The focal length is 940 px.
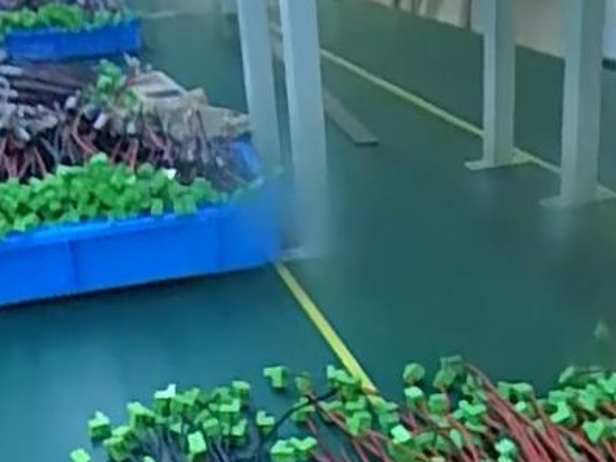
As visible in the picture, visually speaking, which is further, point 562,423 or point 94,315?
point 94,315

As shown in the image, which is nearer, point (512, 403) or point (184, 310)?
point (512, 403)

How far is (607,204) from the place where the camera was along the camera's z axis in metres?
1.28

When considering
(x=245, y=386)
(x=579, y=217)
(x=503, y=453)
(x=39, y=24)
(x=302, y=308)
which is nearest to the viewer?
(x=503, y=453)

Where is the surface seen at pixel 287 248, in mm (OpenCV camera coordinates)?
(-22, 18, 995)

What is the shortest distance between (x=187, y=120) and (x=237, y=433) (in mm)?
715

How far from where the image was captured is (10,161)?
1.12m

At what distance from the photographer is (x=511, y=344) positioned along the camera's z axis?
1.64m

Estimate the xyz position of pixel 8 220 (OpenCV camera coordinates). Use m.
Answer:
(-0.305, -0.011, 0.955)

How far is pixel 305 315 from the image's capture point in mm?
938

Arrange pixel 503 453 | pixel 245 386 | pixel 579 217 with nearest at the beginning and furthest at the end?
pixel 503 453
pixel 245 386
pixel 579 217

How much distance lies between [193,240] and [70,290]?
0.484 feet

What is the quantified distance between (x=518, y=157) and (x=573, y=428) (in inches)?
31.41

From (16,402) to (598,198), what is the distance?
2.630 feet

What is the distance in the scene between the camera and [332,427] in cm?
71.6

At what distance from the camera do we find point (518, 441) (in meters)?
0.65

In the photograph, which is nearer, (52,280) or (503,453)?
(503,453)

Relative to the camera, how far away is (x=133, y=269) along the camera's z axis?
1011 mm

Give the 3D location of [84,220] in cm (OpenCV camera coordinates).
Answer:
(-24.0, -1.1, 100.7)

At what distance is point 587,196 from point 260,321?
558mm

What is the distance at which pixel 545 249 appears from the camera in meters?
1.43

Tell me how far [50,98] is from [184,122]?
18.7 centimetres

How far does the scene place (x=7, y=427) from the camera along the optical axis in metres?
0.86
